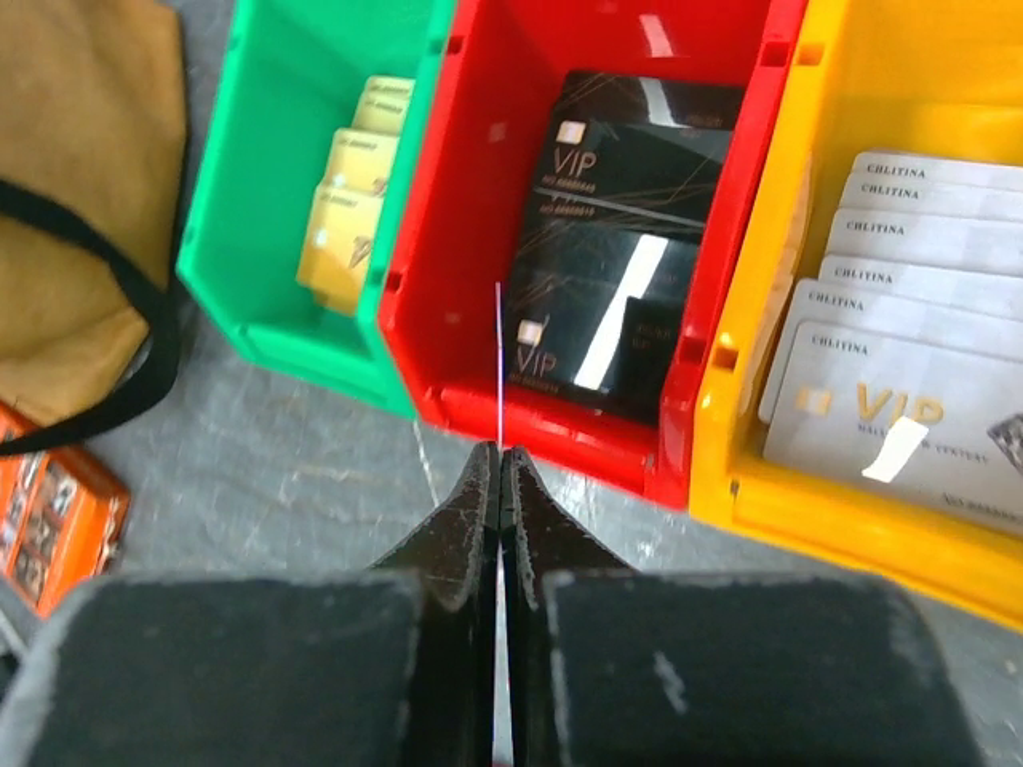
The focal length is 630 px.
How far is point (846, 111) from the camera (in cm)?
22.9
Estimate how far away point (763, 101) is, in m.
0.18
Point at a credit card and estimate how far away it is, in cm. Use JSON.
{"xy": [911, 422], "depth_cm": 21.1}
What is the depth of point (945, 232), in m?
0.21
